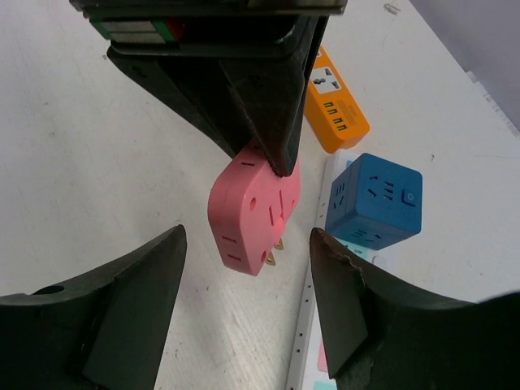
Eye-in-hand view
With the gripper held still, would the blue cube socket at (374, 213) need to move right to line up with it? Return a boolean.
false
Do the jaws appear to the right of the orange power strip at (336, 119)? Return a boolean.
false
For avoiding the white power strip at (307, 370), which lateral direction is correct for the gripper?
left
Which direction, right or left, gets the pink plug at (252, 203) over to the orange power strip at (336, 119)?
right
